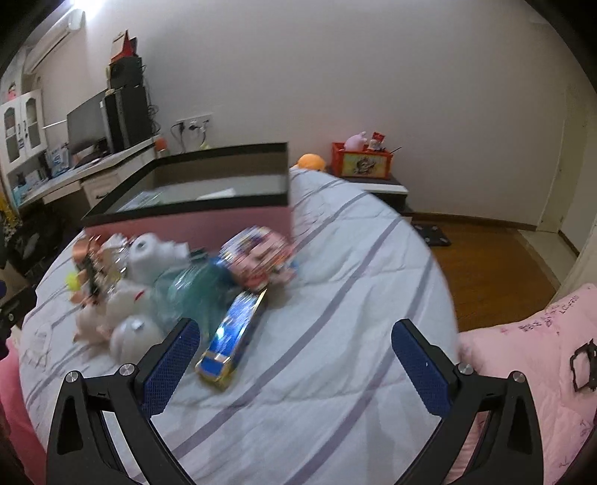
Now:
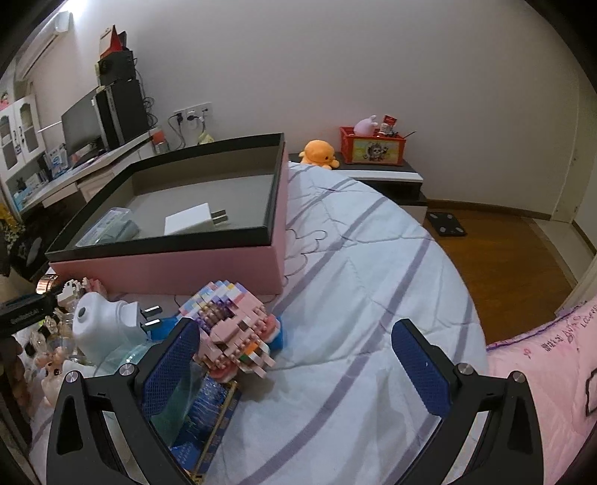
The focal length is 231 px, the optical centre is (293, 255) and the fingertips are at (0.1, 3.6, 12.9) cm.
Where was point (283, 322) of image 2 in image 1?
[297, 257]
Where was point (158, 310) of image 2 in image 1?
[202, 250]
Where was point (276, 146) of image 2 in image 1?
[282, 152]
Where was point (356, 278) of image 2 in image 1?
[345, 237]
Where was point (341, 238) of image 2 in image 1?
[334, 214]
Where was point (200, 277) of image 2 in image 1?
[233, 230]
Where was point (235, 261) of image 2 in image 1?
[258, 219]
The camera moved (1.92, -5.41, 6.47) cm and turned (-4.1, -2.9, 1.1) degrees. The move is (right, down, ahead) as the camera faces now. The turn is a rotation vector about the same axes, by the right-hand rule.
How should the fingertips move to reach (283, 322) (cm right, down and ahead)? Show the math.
In image 1: (297, 257)
Lens distortion: small
Corrected for the turn = (297, 257) rotated by (4.1, 2.9, -1.1) degrees = (309, 240)
Disparity in y = 240 - 322 = -82 px
Pixels from centre = 240 - 255 = -15 px
Depth = (focal length * move down - pixels from centre * move ahead) / disparity = (231 * (-5.41) - (-15) * 6.47) / (-82) = (-1249.71 - (-97.05)) / (-82) = -1152.66 / (-82) = 14.1 cm
Right of the camera = (x - centre x) * depth / focal length = (283 - 293) * 14.1 / 231 = -0.6 cm
Down from the camera = (y - centre y) * depth / focal length = (322 - 255) * 14.1 / 231 = 4.1 cm
From the fingertips = (right, down, depth) - fingertips = (-0.6, 4.1, 14.1) - (0.1, 3.6, 12.9) = (-0.7, 0.5, 1.2) cm
Would the fingertips close on that exact spot? maybe
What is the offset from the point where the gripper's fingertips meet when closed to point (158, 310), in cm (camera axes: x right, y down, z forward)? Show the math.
In image 1: (202, 250)
Lens distortion: too large to triangulate
Depth by eye ~ 13.5 cm
Right of the camera ~ -9.2 cm
Down from the camera ~ 3.8 cm
From the fingertips = (right, down, depth) - fingertips = (-9.2, 3.8, 13.5) - (0.1, 3.6, 12.9) = (-9.3, 0.2, 0.6) cm
Would the fingertips close on that exact spot? no
